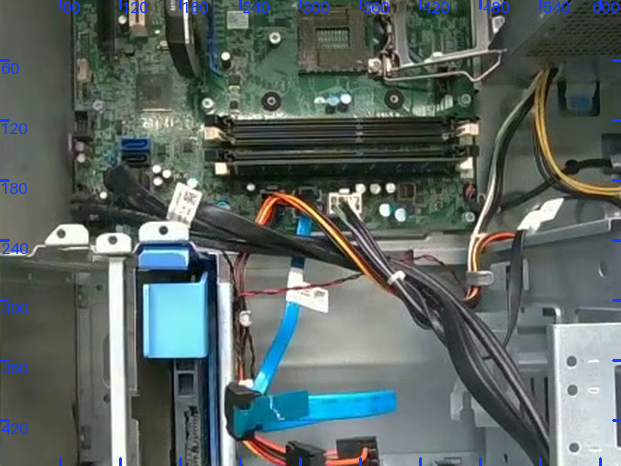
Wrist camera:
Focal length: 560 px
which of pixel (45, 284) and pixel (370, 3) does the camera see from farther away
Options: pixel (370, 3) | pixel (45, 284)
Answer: pixel (370, 3)
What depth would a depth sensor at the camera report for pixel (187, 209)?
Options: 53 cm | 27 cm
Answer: 27 cm
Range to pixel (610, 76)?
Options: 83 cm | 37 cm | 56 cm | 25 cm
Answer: 37 cm
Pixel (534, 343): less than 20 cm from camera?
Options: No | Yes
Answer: No
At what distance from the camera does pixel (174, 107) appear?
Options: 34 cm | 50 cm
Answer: 34 cm
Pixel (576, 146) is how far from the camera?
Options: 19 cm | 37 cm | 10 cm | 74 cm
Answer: 37 cm
